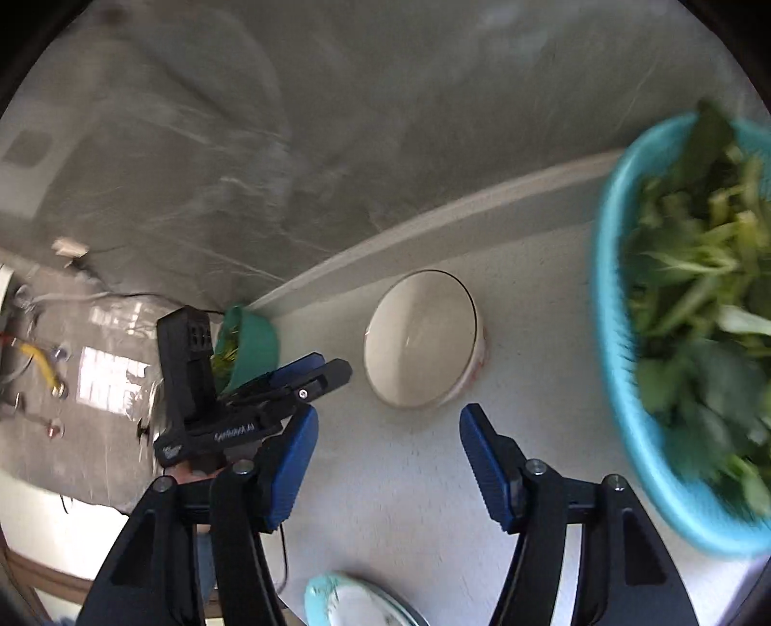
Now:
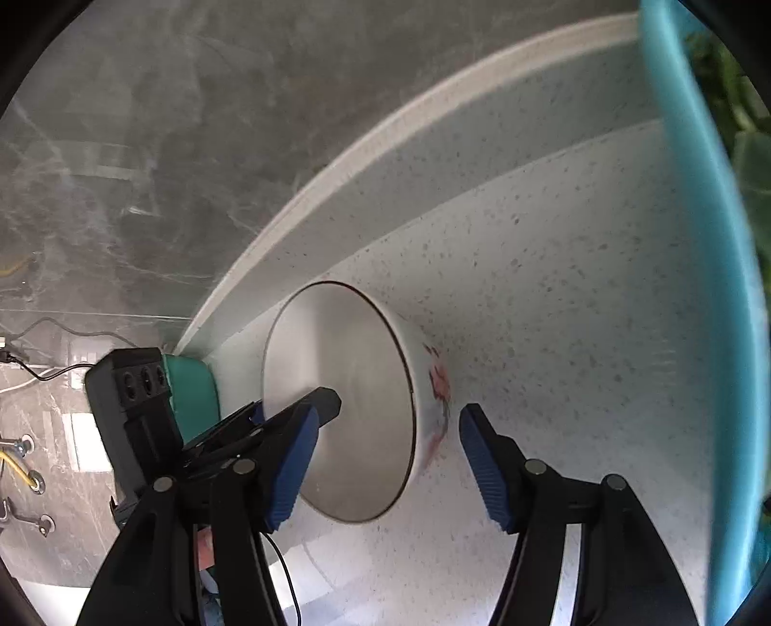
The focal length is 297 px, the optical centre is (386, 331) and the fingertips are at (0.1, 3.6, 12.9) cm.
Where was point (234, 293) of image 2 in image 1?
[345, 268]
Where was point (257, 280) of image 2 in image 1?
[368, 262]
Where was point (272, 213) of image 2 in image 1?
[399, 221]
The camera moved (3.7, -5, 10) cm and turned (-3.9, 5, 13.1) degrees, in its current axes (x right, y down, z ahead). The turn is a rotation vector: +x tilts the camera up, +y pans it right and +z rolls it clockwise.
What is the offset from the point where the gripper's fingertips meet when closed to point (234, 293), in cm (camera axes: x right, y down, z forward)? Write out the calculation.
In image 1: (345, 268)
Lens distortion: too large to triangulate
Depth ~ 23.6 cm
Right of the camera ~ -13.4 cm
Down from the camera ~ -3.4 cm
Offset = (right, down, depth) - fingertips = (-13.4, -3.4, 23.6) - (0.1, 3.6, 12.9) = (-13.5, -7.0, 10.7) cm
Between the fingers? no
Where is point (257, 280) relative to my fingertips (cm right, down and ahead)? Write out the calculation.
In image 1: (368, 262)
Lens distortion: too large to triangulate
Depth ~ 21.8 cm
Right of the camera ~ -10.3 cm
Down from the camera ~ -4.1 cm
Offset = (right, down, depth) - fingertips = (-10.3, -4.1, 21.8) - (0.1, 3.6, 12.9) = (-10.4, -7.7, 8.9) cm
Between the fingers? no
